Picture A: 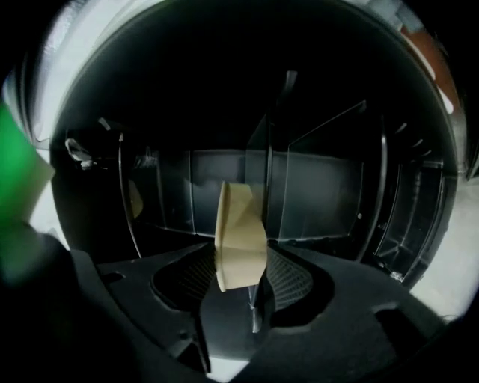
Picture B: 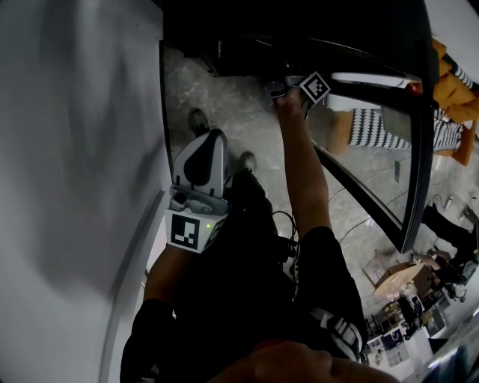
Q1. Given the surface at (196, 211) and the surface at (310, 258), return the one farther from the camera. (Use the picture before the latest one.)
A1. The surface at (196, 211)

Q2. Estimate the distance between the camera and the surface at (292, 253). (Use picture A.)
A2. 6.8 cm

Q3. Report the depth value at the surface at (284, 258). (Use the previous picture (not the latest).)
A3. 6.8 cm

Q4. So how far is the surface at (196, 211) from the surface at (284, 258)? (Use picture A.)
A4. 31.4 cm

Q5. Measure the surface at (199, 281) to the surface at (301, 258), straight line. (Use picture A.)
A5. 7.6 cm

